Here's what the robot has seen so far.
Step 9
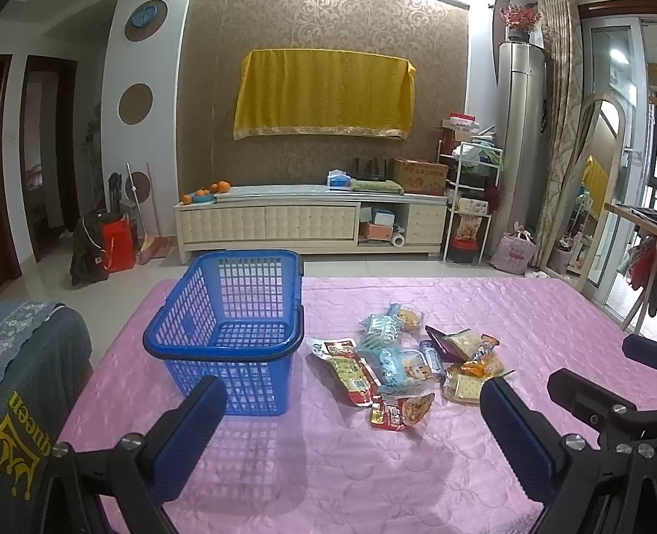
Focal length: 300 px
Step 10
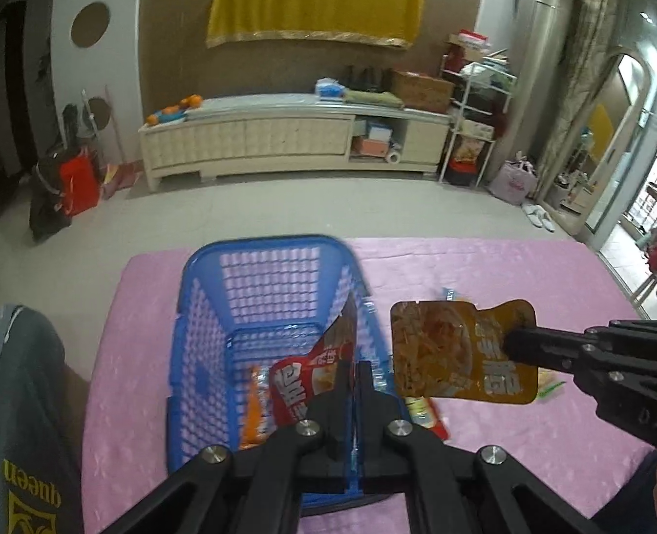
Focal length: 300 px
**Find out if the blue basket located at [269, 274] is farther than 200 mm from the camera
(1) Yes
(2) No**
(1)

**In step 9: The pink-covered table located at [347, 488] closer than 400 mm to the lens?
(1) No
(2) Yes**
(2)

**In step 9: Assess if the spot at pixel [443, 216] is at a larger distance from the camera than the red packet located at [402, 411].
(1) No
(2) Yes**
(2)

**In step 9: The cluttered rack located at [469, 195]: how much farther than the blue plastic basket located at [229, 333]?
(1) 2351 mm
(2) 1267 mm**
(2)

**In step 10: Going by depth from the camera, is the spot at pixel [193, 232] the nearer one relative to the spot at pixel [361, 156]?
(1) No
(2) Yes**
(2)

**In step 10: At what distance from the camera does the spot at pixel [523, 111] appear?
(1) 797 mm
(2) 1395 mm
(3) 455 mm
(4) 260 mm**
(2)

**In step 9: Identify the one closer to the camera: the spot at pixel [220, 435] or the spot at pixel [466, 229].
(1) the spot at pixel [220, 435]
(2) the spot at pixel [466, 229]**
(1)

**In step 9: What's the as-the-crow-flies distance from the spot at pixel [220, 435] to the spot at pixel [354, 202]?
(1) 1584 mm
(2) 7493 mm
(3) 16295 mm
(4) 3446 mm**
(1)

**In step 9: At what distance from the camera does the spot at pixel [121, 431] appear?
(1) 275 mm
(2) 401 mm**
(1)

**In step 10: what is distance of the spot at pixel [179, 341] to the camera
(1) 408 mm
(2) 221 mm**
(2)

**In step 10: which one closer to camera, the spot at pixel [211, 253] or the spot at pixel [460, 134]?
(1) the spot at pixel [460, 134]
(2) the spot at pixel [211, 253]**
(2)

